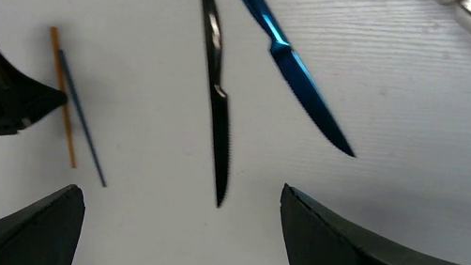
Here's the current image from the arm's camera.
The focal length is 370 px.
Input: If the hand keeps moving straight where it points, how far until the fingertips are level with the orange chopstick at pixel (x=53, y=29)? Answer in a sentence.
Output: The forward offset of the orange chopstick at pixel (x=53, y=29) from the gripper's fingertips along the approach axis is 34.5 centimeters.
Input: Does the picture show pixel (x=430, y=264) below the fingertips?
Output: Yes.
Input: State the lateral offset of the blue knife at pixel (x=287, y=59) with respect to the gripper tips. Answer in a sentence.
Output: Centering the tool tip on the blue knife at pixel (x=287, y=59) calls for a sideways translation of 8.4 centimeters to the right.
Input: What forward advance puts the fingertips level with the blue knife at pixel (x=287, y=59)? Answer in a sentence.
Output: The axial distance from the jaws to the blue knife at pixel (x=287, y=59) is 18.5 centimeters.
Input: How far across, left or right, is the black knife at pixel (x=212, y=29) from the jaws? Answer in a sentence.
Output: Seen from the wrist camera, the black knife at pixel (x=212, y=29) is offset from the fingertips by 1.9 centimeters to the right.
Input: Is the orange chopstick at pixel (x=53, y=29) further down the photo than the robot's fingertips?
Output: No.
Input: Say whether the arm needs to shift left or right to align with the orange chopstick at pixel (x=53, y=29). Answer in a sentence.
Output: The orange chopstick at pixel (x=53, y=29) lies to the gripper's left.
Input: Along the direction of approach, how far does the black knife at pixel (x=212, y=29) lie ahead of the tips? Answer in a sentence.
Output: The gripper's remaining advance to be level with the black knife at pixel (x=212, y=29) is 23.5 centimeters.
